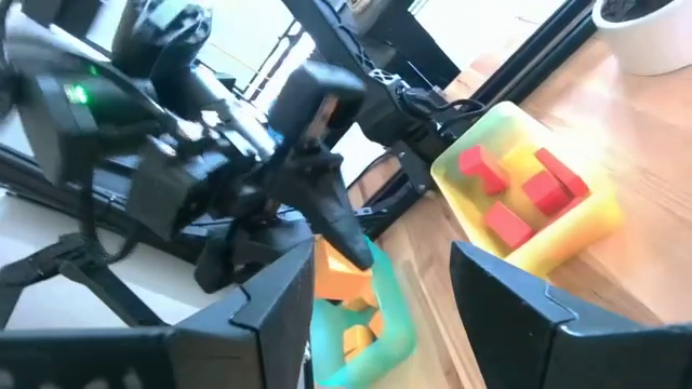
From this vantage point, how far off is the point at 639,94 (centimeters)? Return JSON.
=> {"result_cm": 36.9}
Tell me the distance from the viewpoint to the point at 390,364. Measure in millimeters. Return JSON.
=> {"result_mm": 425}
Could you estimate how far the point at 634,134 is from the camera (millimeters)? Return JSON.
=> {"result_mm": 352}
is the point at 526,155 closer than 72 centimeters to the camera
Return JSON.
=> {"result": true}
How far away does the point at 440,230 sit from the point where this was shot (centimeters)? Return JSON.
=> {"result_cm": 48.8}
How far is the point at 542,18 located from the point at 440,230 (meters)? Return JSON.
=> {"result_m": 0.370}
